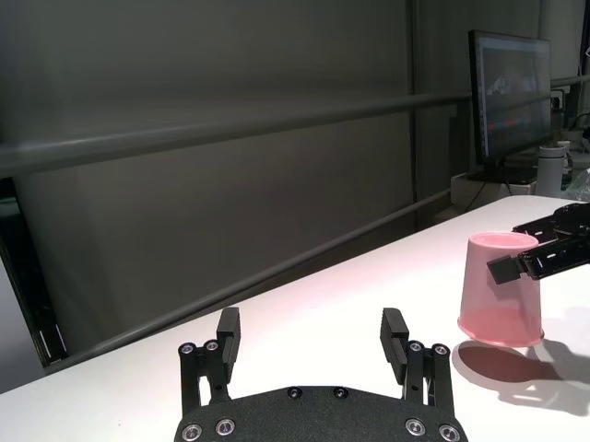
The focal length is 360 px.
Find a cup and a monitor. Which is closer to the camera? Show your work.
Cup: pixel (501, 315), depth: about 29.2 cm
Monitor: pixel (511, 82), depth: about 113.9 cm
Comparison: 29.2 < 113.9
Closer: cup
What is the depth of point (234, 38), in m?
0.929
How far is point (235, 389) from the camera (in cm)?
34.0
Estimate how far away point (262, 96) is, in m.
1.010
